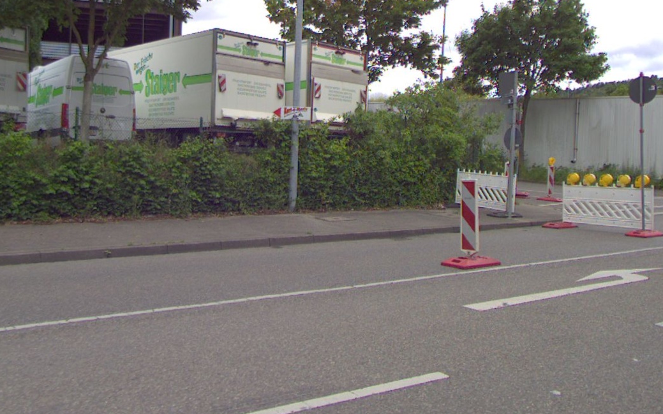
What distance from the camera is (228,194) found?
14245 millimetres

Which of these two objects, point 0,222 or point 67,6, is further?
point 67,6

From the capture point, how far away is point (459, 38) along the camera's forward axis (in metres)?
38.1

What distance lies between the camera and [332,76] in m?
18.5

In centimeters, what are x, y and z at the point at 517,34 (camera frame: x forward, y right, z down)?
(3510, 999, -909)

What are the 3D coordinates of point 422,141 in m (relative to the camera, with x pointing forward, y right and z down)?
(18.33, 2.53, -1.83)

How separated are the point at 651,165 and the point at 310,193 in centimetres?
2621

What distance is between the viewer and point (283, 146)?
15.1 meters

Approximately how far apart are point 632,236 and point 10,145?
1212 centimetres

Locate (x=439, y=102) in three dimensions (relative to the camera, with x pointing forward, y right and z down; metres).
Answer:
(19.77, 3.30, -3.12)

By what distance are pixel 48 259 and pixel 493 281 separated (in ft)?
18.7

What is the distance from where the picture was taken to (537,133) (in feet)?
127

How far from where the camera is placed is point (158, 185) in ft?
43.0

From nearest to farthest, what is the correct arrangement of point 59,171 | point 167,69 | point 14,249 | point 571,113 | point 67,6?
point 14,249
point 59,171
point 67,6
point 167,69
point 571,113

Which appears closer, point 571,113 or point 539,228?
point 539,228

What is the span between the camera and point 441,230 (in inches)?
527

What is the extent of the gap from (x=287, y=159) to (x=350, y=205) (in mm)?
2008

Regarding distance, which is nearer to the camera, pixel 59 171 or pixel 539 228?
pixel 59 171

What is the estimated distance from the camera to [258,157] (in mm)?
14679

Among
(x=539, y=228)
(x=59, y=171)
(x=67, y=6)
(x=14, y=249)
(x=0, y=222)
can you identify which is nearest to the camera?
(x=14, y=249)

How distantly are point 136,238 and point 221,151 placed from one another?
4.59 metres

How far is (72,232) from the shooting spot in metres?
9.72

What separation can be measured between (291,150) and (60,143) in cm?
553
